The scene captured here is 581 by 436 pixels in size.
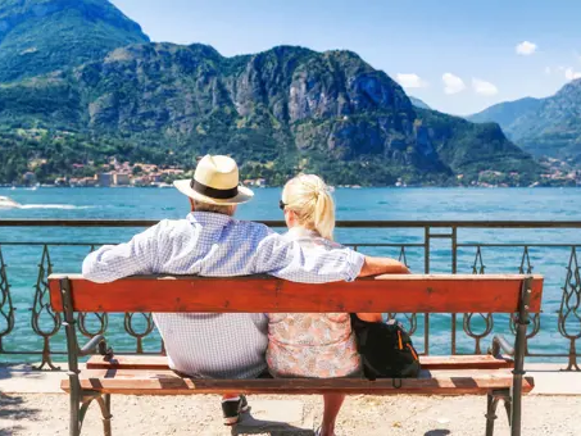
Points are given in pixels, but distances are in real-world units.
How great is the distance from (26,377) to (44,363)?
1.02 ft

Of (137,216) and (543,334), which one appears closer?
(543,334)

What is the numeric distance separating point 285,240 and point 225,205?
0.29 meters

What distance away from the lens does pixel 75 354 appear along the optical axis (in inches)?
119

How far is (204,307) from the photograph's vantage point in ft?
9.12

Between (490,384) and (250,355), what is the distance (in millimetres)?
1015

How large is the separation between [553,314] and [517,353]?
1855 centimetres

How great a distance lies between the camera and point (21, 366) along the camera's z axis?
5287 mm

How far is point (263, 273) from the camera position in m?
2.77

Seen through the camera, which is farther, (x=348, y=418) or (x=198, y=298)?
(x=348, y=418)

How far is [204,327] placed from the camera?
119 inches

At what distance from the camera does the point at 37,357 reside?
12375 mm

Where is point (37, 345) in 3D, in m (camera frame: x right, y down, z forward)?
(-4.94, 2.50, 14.36)

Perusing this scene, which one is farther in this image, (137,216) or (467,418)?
(137,216)

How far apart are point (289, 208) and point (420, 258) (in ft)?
109

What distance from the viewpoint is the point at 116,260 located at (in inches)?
108

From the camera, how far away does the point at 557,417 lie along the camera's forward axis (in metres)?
4.20

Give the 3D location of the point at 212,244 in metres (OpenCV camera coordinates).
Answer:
(-0.30, 0.10, 2.79)

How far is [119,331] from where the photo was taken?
15782 mm

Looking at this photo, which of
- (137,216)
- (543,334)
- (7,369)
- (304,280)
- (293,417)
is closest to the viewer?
(304,280)

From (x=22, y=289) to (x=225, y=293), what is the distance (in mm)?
25150

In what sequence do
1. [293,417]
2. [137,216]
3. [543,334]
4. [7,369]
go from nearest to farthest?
[293,417]
[7,369]
[543,334]
[137,216]

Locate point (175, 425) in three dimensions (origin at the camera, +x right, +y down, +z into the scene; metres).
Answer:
(-0.65, 1.17, 4.12)
